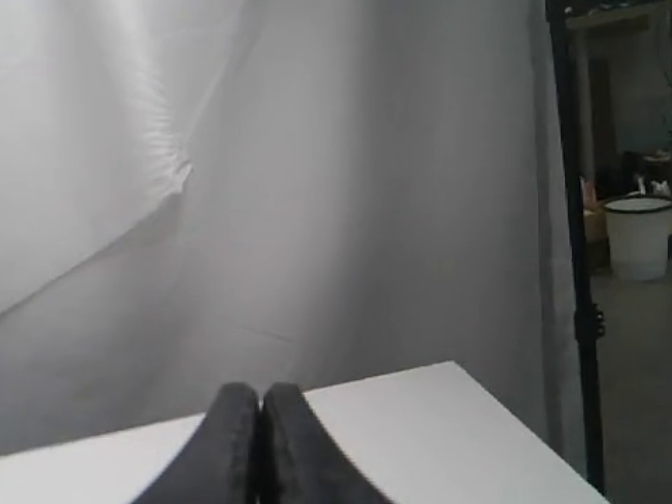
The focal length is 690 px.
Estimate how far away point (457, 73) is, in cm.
85.3
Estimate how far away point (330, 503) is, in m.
0.077
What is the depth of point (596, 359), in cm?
95.7
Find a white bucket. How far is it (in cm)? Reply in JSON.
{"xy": [640, 237], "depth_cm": 250.4}
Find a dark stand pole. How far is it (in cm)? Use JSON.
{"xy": [572, 221], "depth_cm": 91.9}
